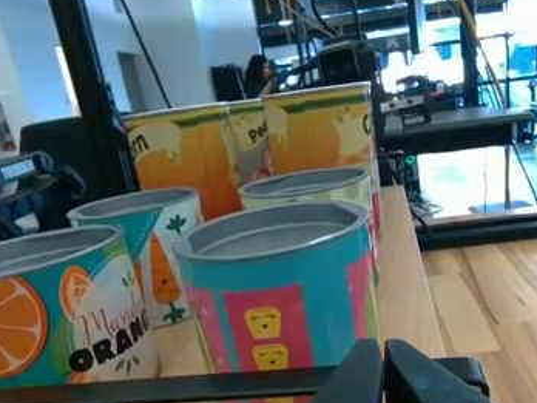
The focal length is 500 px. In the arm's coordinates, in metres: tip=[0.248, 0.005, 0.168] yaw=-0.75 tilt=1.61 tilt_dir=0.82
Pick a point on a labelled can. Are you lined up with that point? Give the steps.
Labelled can: at (39, 298)
Going straight down, the gripper lands: below the image
Error right in the image ≈ -0.109 m
Error up in the image ≈ 0.052 m
Image right, in the arm's axes = (cos(yaw), sin(yaw)) = (cos(-0.75), sin(-0.75)) = (0.732, -0.682)
Image up, in the arm's axes = (-sin(yaw), cos(yaw)) = (0.682, 0.732)
Move = error right × image right + error up × image up = -0.109 × (0.732, -0.682) + 0.052 × (0.682, 0.732) = (-0.044, 0.112) m
Target = tip + move = (0.248, 0.005) + (-0.044, 0.112) = (0.204, 0.117) m
Distance to move = √((-0.044)² + 0.112²) = 0.120 m
Lined up (within 0.02 m)? 0.120 ≥ 0.02, so no
